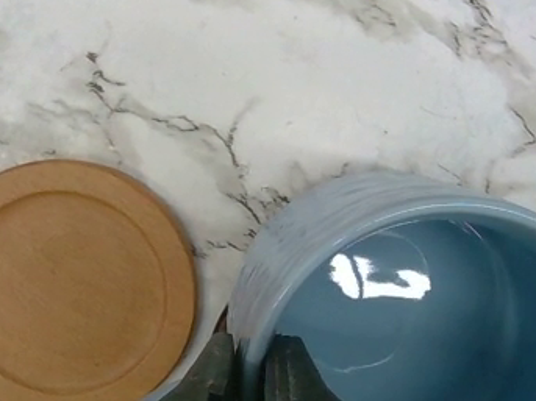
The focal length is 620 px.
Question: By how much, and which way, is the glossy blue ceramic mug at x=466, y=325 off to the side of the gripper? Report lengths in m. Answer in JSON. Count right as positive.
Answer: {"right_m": 0.066}

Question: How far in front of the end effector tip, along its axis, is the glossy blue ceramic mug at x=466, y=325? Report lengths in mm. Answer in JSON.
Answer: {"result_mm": 30}

